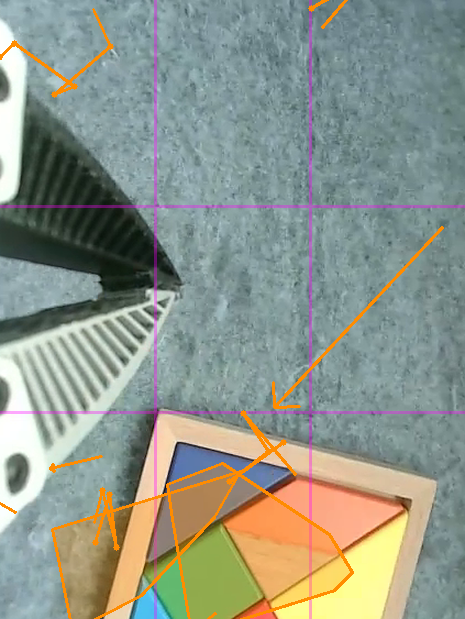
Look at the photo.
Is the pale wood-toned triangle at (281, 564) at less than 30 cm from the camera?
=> yes
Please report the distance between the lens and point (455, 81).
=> 21.5 cm
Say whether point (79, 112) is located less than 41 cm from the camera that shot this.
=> yes
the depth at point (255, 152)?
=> 20.5 cm
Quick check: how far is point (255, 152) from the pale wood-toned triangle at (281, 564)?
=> 16.6 cm
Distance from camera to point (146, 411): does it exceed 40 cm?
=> no
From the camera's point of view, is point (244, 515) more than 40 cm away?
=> no
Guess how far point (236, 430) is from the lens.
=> 19.7 cm
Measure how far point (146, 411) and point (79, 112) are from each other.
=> 12.0 cm
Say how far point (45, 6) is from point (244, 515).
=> 21.3 cm
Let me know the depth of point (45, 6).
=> 19.4 cm
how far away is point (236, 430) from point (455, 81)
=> 17.5 cm
